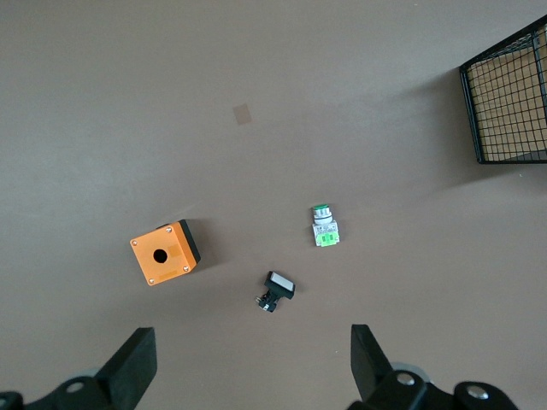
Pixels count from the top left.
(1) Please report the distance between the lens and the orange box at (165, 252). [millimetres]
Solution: approximately 503 mm
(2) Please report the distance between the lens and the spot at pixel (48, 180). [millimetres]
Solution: approximately 552 mm
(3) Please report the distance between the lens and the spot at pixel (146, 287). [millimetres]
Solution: approximately 573 mm
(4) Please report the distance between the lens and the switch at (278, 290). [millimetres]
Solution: approximately 534 mm
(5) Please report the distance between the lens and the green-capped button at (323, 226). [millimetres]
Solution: approximately 522 mm
